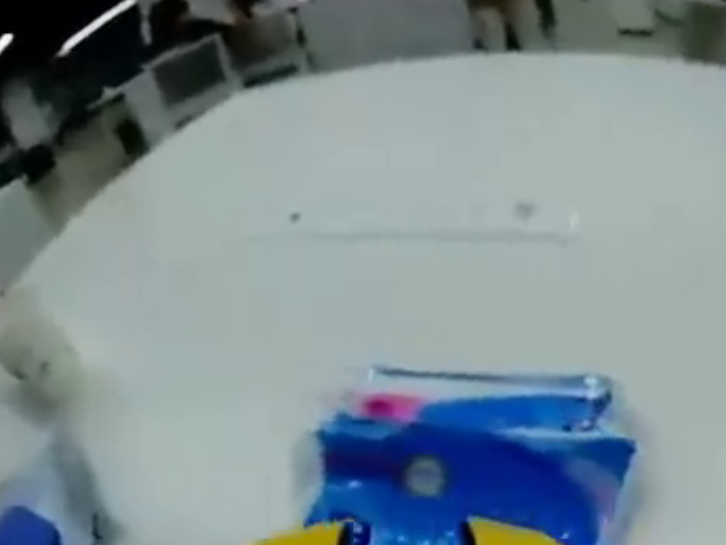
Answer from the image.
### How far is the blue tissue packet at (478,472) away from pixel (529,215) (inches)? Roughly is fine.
~8 inches

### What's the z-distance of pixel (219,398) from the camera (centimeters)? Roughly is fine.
Approximately 25 centimeters.

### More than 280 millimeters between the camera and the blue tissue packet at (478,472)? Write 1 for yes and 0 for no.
0

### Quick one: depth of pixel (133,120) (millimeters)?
Somewhere near 3910 millimeters.

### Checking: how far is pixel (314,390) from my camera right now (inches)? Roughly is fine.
Depth: 9 inches.

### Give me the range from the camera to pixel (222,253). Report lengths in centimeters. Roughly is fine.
I'd estimate 39 centimeters.

